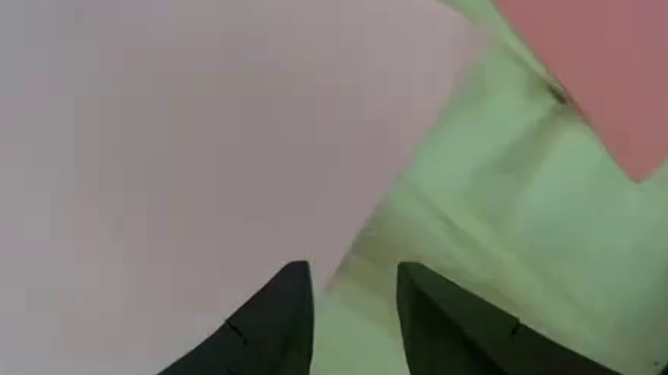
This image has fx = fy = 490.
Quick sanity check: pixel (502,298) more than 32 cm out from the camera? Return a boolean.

false

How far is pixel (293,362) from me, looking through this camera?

6.8 cm

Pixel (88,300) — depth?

13.1 cm

